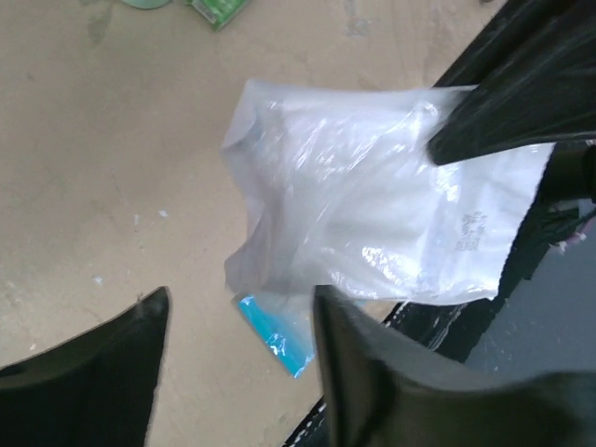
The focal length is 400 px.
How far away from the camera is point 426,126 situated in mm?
115

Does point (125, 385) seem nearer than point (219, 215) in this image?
Yes

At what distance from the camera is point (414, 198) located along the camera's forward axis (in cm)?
12.5

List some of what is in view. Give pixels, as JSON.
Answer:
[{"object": "clear bag", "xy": [372, 196]}]

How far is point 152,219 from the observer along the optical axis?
31.3 centimetres

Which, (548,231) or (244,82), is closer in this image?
(244,82)

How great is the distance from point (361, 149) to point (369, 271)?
43mm

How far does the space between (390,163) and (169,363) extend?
88 mm

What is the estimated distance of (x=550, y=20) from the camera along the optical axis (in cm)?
9.9

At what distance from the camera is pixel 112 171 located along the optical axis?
299 mm

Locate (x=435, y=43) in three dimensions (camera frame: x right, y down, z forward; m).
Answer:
(0.153, -0.202, 0.460)

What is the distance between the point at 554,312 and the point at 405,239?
519 millimetres

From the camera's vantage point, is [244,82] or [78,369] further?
[244,82]

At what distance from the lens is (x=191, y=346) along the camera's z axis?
32.7 centimetres

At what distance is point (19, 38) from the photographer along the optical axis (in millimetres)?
270

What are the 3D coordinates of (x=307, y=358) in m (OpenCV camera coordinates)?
(0.008, 0.126, 0.372)

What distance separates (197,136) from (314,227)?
0.242 metres

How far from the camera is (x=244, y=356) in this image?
349 mm
